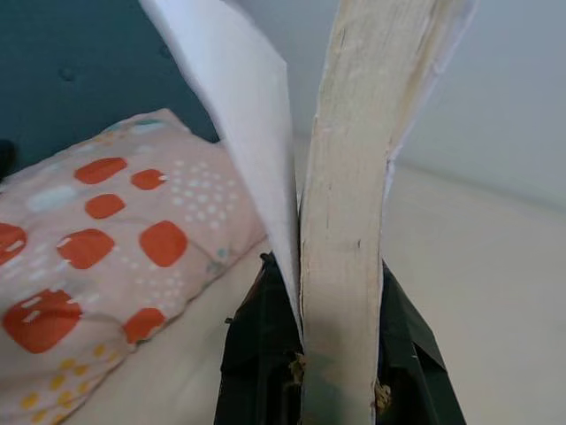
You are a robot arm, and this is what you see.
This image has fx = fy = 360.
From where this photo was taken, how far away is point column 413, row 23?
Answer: around 7.2 centimetres
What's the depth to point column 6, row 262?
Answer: around 39.7 centimetres
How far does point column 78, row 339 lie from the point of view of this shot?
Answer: around 38.7 centimetres
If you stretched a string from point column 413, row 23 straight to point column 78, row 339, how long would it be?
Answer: around 43.9 centimetres
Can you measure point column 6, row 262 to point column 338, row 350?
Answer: around 46.1 centimetres
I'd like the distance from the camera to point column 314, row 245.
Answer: around 6.7 centimetres
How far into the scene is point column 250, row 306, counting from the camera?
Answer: around 7.7 centimetres
